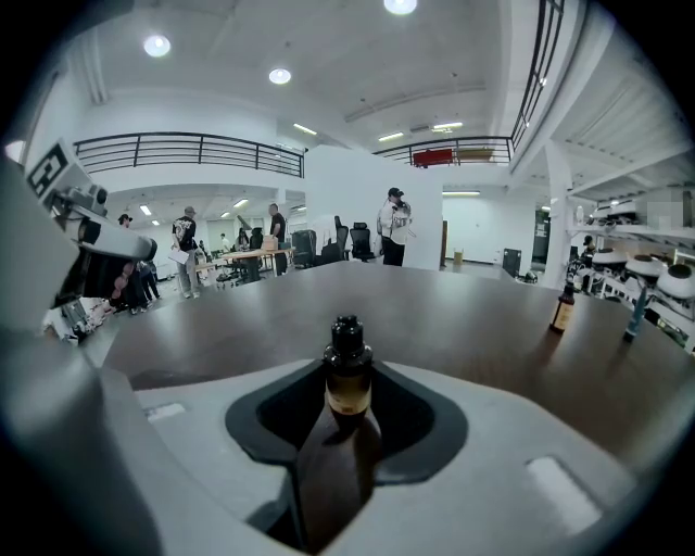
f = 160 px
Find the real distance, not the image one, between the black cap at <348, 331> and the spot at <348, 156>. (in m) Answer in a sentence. It's about 4.66 meters.
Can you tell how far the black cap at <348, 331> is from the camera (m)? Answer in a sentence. The depth is 0.09 meters.
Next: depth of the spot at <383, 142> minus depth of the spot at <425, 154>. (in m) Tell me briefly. 2.42 meters farther.
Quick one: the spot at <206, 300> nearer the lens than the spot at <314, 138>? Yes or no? yes
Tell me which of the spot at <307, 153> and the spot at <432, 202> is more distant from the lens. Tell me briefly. Farther: the spot at <307, 153>
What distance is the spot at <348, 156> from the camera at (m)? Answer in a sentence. The camera is 3.51 meters from the spot at <348, 156>.
